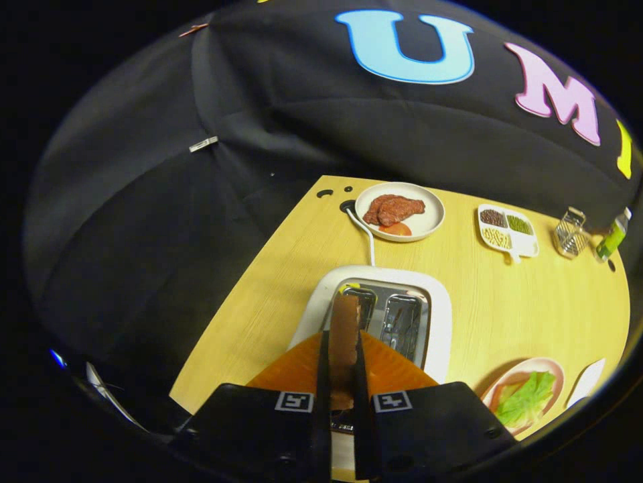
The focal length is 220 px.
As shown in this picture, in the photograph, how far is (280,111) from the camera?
0.526 meters

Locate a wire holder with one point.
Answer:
(570, 235)

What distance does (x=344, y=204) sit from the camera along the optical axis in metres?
0.517

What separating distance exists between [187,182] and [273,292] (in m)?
0.471

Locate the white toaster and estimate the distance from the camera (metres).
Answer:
(441, 315), 0.141 metres

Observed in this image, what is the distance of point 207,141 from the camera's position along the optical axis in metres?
0.558

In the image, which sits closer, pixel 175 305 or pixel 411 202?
pixel 411 202

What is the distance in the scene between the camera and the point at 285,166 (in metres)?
0.680

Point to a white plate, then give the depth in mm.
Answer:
(429, 227), 411 mm

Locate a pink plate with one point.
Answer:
[543,365]

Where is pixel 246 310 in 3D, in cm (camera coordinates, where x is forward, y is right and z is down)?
(36.6, -13.9, 14.0)

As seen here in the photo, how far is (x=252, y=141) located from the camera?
1.962 ft

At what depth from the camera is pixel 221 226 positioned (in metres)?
0.682

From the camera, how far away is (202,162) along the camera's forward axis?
0.573m

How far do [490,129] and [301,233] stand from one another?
545 millimetres

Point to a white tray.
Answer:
(587,381)

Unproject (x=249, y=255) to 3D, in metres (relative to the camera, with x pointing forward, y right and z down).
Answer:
(0.791, -0.271, 0.056)

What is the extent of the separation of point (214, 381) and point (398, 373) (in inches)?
13.36

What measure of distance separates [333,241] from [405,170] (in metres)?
0.327

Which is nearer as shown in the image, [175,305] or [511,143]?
[511,143]

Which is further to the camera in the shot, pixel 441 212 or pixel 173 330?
pixel 173 330

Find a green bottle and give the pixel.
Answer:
(611,238)

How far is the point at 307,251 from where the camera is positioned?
43.4cm
